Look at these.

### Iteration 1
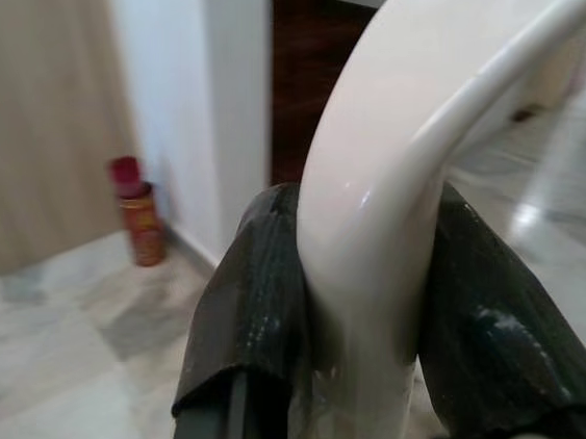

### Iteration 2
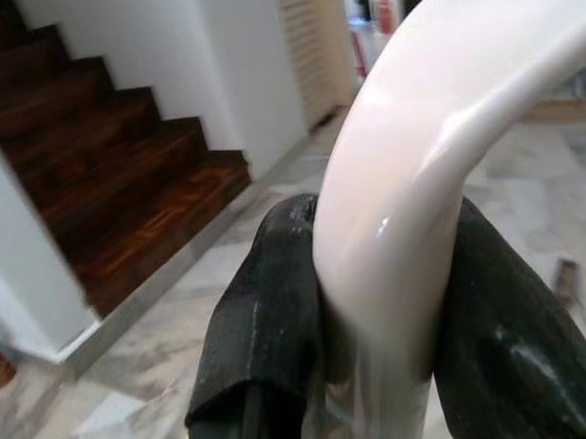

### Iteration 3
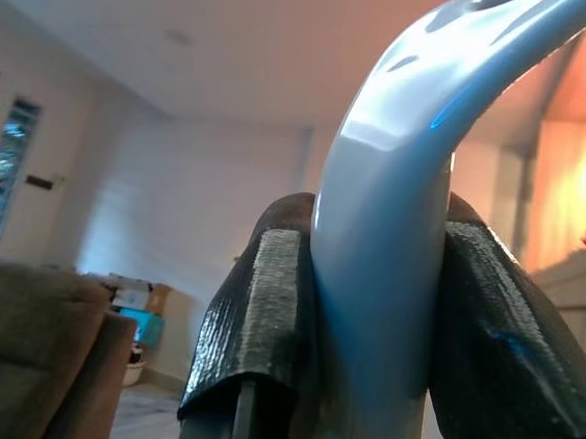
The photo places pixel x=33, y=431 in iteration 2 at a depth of 110.6 centimeters.
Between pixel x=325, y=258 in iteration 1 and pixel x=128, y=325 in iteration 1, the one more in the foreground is pixel x=325, y=258 in iteration 1.
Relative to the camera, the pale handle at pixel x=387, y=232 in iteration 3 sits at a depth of 6.0 centimeters.
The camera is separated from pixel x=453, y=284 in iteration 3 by 6.2 centimeters.
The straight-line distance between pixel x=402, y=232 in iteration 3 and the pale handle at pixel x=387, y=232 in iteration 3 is 0.2 centimeters.
